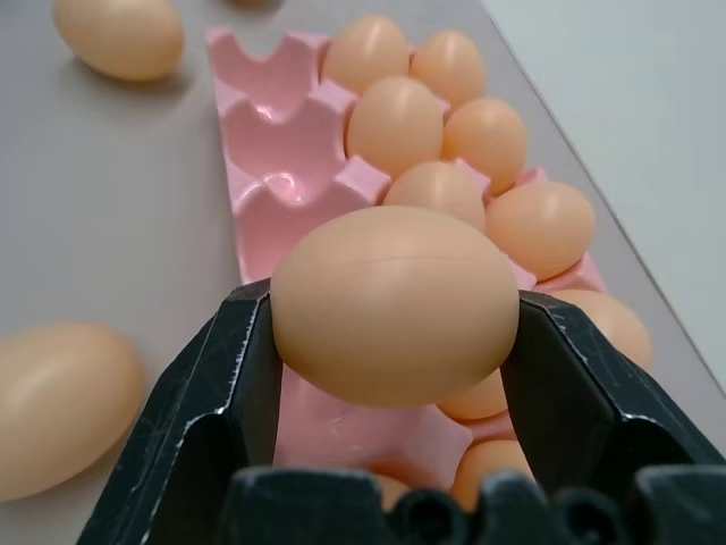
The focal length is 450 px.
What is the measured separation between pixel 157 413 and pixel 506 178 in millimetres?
169

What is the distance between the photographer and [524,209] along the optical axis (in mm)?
171

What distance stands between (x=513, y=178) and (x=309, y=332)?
14.5 cm

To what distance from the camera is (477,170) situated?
18.7cm

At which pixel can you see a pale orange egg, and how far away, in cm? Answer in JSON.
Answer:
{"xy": [395, 307], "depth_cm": 7.7}

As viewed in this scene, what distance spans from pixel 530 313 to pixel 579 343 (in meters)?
0.014

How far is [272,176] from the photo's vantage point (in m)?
0.180

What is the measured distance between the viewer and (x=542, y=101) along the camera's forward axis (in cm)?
30.5

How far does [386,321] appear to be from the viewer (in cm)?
7.7

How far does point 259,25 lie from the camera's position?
0.253 metres

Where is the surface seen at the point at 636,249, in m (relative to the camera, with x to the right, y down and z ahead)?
(0.158, -0.012, 0.251)

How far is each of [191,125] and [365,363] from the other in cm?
16.6

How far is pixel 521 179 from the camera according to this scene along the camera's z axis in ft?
0.640

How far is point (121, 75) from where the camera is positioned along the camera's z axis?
18.5 centimetres

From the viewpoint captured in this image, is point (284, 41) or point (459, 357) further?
point (284, 41)

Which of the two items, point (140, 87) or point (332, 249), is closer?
point (332, 249)

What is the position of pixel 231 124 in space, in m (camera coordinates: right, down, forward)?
(-0.048, -0.056, 0.169)

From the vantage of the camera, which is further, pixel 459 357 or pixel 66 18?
pixel 66 18
